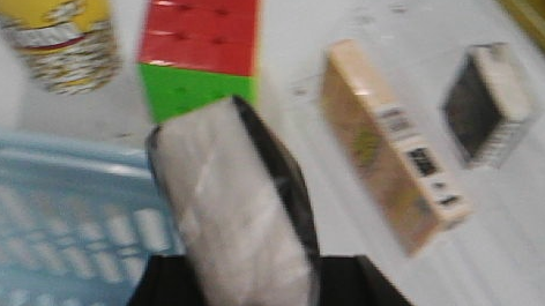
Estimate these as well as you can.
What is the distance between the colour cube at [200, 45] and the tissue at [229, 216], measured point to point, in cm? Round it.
about 22 centimetres

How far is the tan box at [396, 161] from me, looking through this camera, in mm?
about 397 millimetres

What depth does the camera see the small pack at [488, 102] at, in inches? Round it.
about 14 inches

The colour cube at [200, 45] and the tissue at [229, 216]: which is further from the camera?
the colour cube

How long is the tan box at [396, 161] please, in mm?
about 153 millimetres

